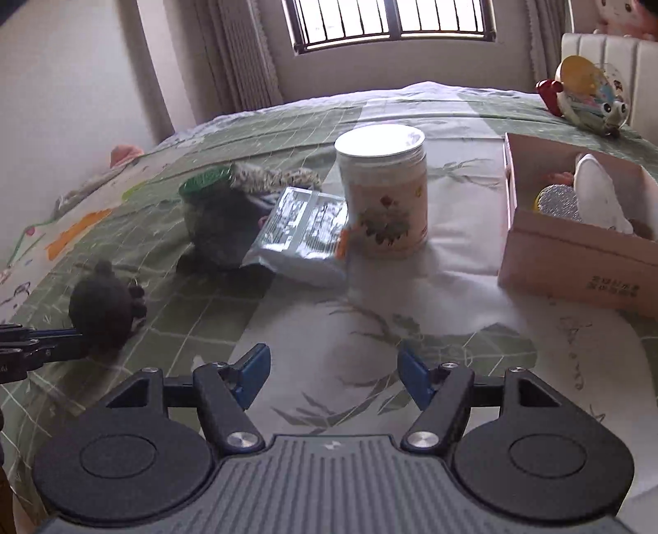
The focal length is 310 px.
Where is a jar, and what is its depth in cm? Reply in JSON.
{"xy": [382, 160], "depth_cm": 21.3}
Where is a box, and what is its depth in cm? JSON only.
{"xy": [560, 258], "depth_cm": 17.2}
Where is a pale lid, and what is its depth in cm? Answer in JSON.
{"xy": [378, 139], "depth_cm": 23.2}
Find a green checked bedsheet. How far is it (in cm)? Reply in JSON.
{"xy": [334, 380], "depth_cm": 18.5}
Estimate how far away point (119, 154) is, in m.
1.073
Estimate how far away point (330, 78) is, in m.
1.850
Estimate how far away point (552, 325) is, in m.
0.174
